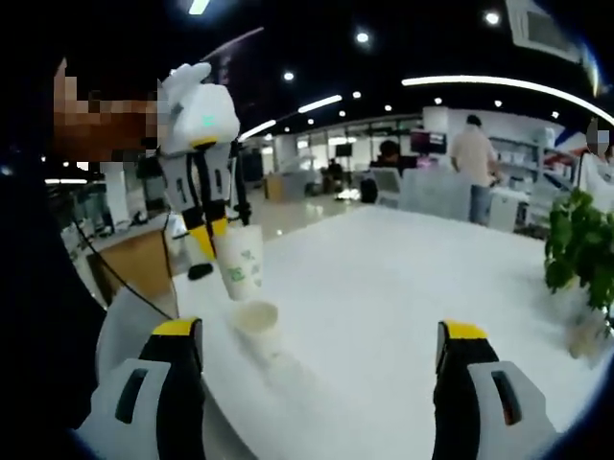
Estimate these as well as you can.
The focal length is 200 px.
The white table @ (384,287) has a depth from the camera of 0.47 metres.
Point (155,273) sits 1.51 metres from the camera.
The distance from the camera to point (367,142) is 5.61 metres.
